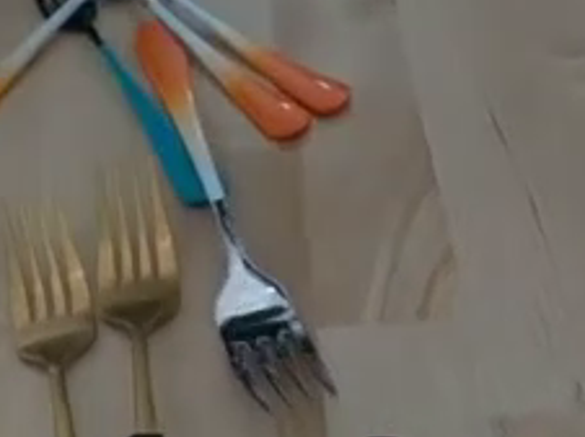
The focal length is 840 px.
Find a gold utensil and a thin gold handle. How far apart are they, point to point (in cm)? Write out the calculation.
Gold utensil: pixel (53, 319), depth ≈ 27.2 cm
Thin gold handle: pixel (58, 373), depth ≈ 26.1 cm
Difference across the image ≈ 1.8 cm
Depth difference = 27.2 − 26.1 = 1.1 cm
Straight-line distance = √(difference across the image² + depth difference²) = √(1.8² + 1.1²) = 2.1 cm
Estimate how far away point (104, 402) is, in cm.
25.4
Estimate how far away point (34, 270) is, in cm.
28.5
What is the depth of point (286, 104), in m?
0.314
